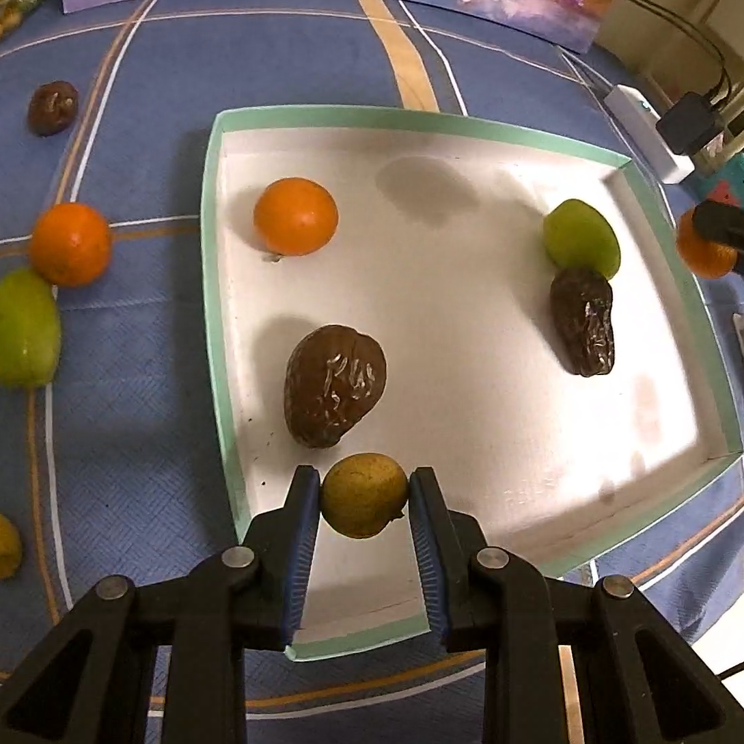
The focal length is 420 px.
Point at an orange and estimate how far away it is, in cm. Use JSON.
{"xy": [70, 242], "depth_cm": 12.8}
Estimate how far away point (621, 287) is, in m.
0.223
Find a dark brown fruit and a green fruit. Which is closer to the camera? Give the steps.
Dark brown fruit: at (335, 378), depth ≈ 13.6 cm
Green fruit: at (20, 322), depth ≈ 11.4 cm
Comparison: 11.4 < 13.6
Closer to the camera: green fruit
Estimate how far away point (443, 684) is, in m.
0.131
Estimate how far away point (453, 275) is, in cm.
19.2
